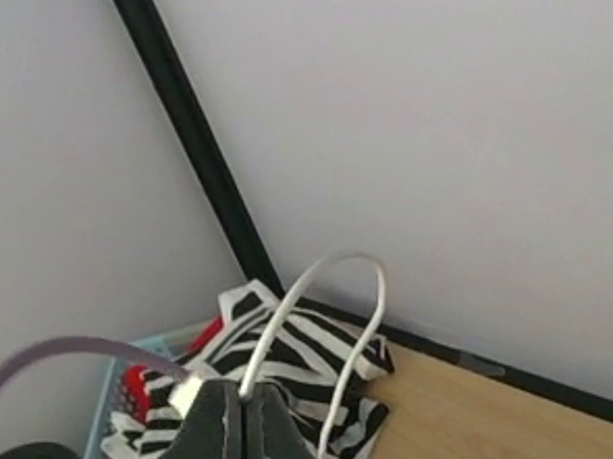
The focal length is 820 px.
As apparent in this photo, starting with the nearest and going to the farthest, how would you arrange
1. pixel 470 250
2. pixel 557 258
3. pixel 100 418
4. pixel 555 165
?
pixel 555 165 < pixel 557 258 < pixel 470 250 < pixel 100 418

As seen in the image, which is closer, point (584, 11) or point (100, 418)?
point (584, 11)

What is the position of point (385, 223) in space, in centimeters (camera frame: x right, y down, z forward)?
(8.0, -0.5, 84.6)

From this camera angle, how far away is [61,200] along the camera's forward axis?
0.88 meters

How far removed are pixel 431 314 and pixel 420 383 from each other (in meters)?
0.08

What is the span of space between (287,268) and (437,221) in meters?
0.31

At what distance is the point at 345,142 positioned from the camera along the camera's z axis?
0.81 meters

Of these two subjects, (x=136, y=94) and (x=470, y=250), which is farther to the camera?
(x=136, y=94)

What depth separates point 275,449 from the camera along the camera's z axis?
105 mm

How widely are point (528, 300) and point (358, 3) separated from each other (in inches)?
12.29

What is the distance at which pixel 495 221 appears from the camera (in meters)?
0.73

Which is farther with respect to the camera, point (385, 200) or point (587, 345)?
point (385, 200)

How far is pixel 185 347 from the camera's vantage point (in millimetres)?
919

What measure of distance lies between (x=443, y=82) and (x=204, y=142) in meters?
0.38

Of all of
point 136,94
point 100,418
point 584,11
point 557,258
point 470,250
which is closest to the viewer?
point 584,11

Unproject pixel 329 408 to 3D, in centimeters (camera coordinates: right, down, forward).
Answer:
(2.2, 17.9, 80.6)

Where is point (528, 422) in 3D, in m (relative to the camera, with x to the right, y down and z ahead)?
(0.209, 0.182, 0.765)

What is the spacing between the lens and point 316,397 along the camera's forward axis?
0.80 m

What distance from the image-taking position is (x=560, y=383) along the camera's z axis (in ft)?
2.67

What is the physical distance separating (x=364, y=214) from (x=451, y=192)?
13.6 centimetres

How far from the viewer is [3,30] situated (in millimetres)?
803

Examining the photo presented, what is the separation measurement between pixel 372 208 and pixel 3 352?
1.393ft

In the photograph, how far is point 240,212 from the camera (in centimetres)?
102.8
